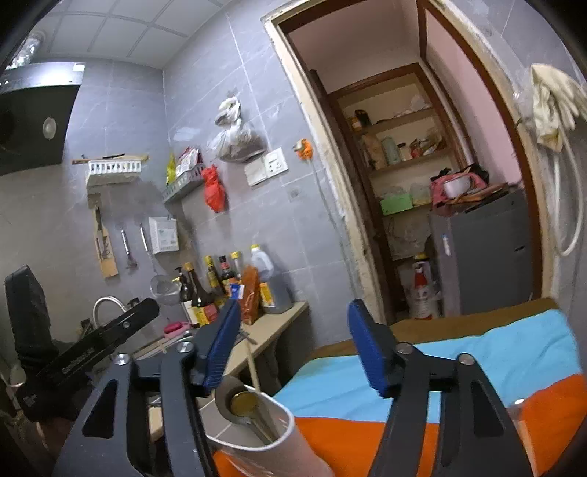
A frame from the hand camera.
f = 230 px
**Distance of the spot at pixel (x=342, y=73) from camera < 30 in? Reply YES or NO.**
NO.

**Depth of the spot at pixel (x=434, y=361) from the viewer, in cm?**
7.1

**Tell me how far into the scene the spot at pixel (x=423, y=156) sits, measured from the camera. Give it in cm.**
152.7

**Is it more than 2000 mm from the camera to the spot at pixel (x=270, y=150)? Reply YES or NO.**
NO.

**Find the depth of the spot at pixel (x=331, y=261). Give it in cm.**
73.6

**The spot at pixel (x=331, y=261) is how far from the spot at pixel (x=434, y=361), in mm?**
669

